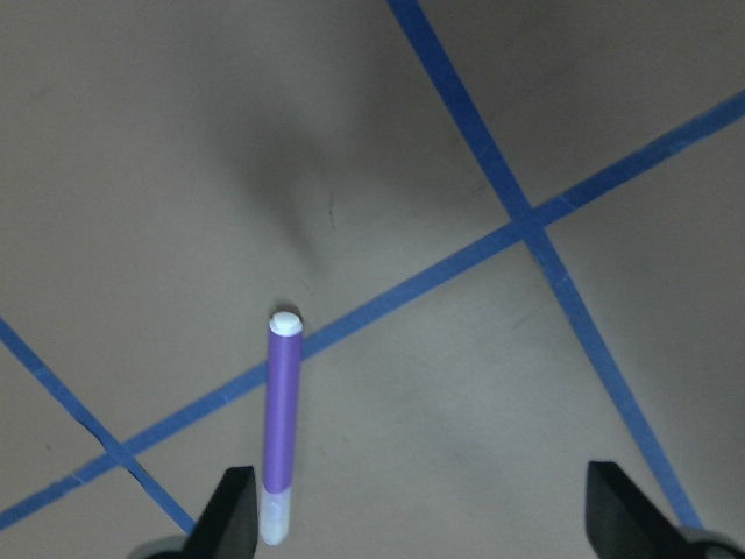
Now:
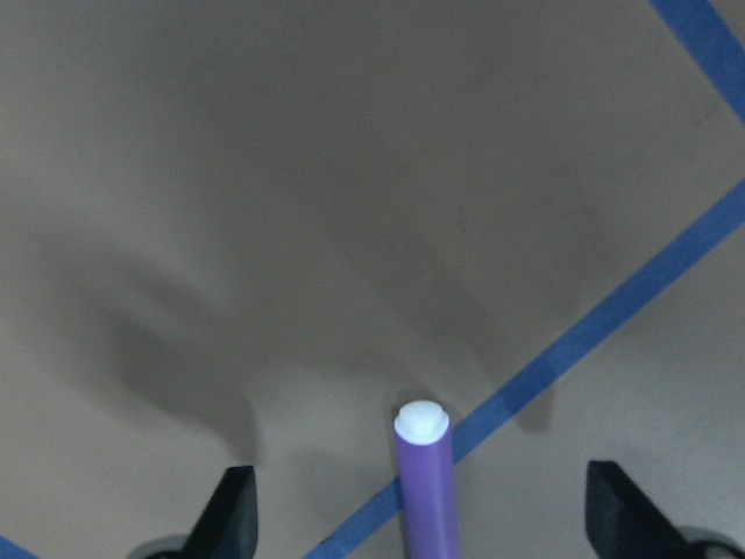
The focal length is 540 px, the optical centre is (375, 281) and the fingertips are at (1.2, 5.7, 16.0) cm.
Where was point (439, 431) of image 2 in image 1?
[293, 330]
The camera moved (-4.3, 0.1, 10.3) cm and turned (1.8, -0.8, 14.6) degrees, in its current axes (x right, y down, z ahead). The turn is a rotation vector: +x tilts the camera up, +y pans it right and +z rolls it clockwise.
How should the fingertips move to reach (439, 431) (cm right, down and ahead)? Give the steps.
Same point in image 1: (293, 330)
Lens distortion: small
Corrected for the turn = (293, 330) rotated by (-1.8, 0.8, -14.6) degrees = (317, 365)
Parallax in x = 317 - 439 = -122 px
Pixels from centre = 317 - 375 = -58 px
Depth = (focal length * move right - pixels from centre * move ahead) / parallax = (540 * (-4.3) - (-58) * 10.3) / (-122) = (-2322 - (-597.4)) / (-122) = -1724.6 / (-122) = 14.1 cm
Right of the camera = (x - centre x) * depth / focal length = (439 - 375) * 14.1 / 540 = 1.7 cm
Down from the camera = (y - centre y) * depth / focal length = (431 - 281) * 14.1 / 540 = 3.9 cm
From the fingertips = (right, down, depth) - fingertips = (1.7, 3.9, 14.1) - (1.2, 5.7, 16.0) = (0.5, -1.8, -1.9) cm
Would the fingertips close on that exact spot? no
